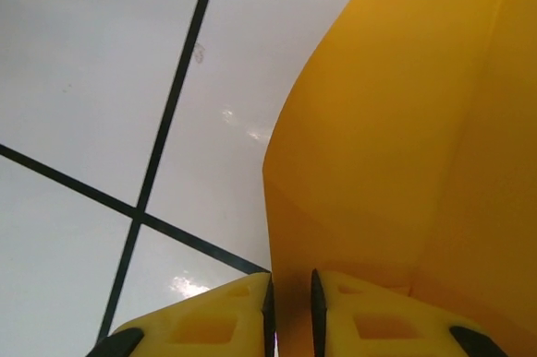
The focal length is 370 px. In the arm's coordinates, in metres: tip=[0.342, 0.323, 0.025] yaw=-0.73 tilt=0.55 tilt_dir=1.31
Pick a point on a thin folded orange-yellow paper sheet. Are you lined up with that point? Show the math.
Thin folded orange-yellow paper sheet: at (425, 115)
Going straight down, the gripper lands at: (295, 288)
Error right in the image ≈ 0.034 m
Error up in the image ≈ 0.043 m
Image right, in the arm's axes = (cos(yaw), sin(yaw)) = (cos(-0.73), sin(-0.73)) = (0.745, -0.667)
Image up, in the arm's axes = (-sin(yaw), cos(yaw)) = (0.667, 0.745)
Move = error right * image right + error up * image up = 0.034 * (0.745, -0.667) + 0.043 * (0.667, 0.745) = (0.054, 0.009) m
Goal = tip + move = (0.342, 0.323) + (0.054, 0.009) = (0.396, 0.332) m
Distance to move = sqrt(0.054^2 + 0.009^2) = 0.055 m
Lined up (within 0.02 m)? 0.055 >= 0.02, so no
